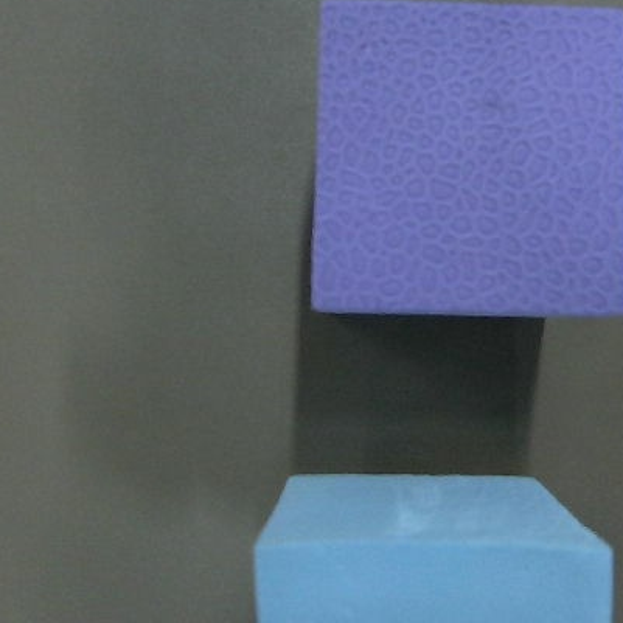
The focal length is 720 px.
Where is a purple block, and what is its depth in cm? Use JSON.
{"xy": [473, 163], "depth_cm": 13.7}
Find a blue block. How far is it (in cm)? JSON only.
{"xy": [358, 549], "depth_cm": 11.9}
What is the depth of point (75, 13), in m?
0.20
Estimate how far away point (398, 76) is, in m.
0.14
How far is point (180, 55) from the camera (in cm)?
19.8
